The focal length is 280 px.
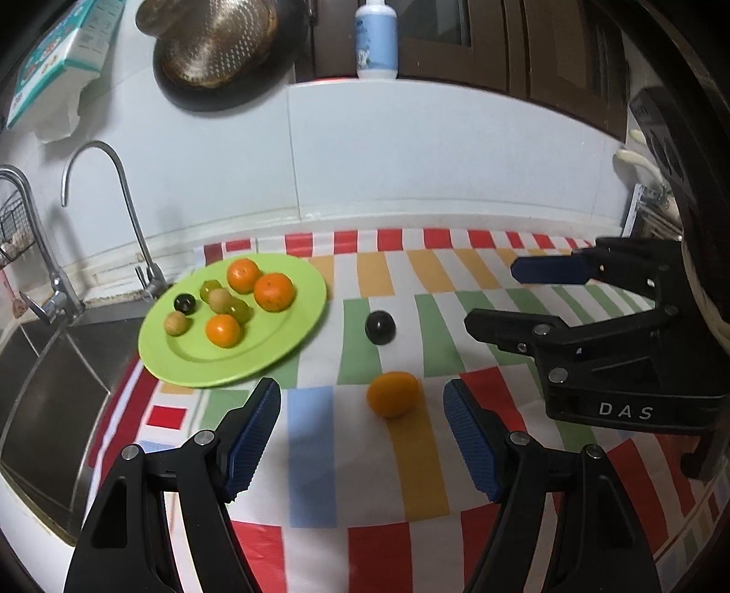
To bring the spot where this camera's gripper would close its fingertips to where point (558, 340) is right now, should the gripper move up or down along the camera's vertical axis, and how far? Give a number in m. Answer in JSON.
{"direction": "up", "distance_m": 0.023}

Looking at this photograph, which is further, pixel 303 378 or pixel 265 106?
pixel 265 106

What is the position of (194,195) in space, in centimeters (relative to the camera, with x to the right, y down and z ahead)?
(-25.7, -17.7, 35.0)

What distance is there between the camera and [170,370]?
204 mm

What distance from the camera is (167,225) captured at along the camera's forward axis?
1.213 feet

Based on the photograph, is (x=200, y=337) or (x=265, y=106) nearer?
(x=200, y=337)

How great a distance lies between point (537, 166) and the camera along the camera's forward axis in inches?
14.39

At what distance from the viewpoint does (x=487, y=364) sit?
0.725ft

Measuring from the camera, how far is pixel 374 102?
302 millimetres

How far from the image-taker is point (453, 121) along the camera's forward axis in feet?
1.059

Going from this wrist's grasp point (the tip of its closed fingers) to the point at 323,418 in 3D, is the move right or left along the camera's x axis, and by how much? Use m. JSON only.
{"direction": "left", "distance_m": 0.027}

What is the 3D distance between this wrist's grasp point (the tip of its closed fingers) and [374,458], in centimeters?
7.1

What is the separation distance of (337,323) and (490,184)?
33.7 centimetres

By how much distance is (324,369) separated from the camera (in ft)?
0.743

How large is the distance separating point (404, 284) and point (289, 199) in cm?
21.1

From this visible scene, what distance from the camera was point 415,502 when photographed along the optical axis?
0.138 m

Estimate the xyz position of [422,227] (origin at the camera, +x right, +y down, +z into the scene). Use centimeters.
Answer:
(9.2, -12.5, 40.9)

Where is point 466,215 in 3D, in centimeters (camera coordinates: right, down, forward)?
(16.5, -14.8, 40.3)

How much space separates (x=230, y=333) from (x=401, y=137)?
0.332 metres

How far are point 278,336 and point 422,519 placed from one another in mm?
186

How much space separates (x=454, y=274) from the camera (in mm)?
336

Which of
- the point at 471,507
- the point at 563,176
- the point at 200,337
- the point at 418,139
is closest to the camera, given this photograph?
the point at 471,507

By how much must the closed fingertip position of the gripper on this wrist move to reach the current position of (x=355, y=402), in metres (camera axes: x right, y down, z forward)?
(-0.005, 0.034, 0.070)

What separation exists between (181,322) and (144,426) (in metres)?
0.118

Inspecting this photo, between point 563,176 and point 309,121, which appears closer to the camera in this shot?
point 309,121

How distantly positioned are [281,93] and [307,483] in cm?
42.4

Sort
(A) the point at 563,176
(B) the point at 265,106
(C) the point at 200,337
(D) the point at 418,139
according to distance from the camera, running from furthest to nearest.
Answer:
1. (A) the point at 563,176
2. (D) the point at 418,139
3. (B) the point at 265,106
4. (C) the point at 200,337
